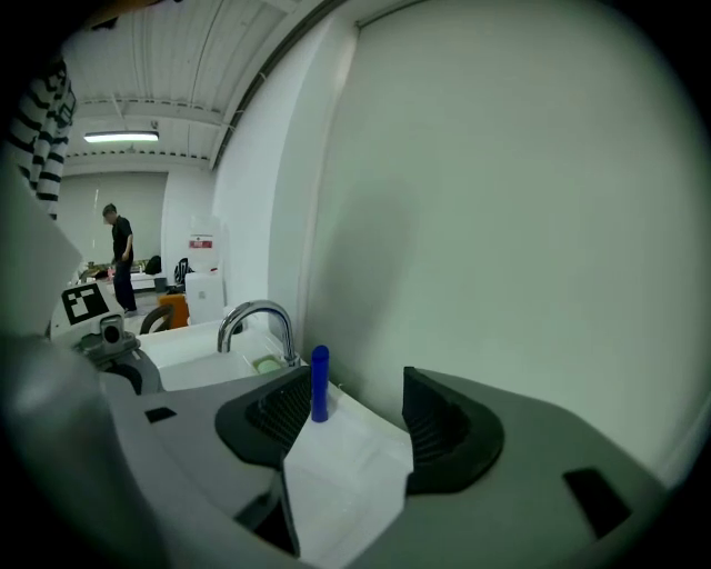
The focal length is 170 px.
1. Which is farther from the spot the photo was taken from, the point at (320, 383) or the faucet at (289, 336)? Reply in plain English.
Looks like the faucet.
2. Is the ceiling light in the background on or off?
On
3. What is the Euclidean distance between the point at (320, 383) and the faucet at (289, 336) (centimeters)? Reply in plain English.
I get 12.1 cm.
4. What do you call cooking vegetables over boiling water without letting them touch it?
Steaming
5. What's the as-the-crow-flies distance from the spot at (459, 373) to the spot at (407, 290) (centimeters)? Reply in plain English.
That's roughly 22.2 cm.
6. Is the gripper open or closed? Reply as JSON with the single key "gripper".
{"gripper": "open"}
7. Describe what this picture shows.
A gripper with black fingers reaches over a white sink area with a curved metal tap and a blue stick-shaped object, while a person in dark clothes stands in the room behind.
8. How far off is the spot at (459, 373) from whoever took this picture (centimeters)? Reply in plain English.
It's about 30.7 cm away.
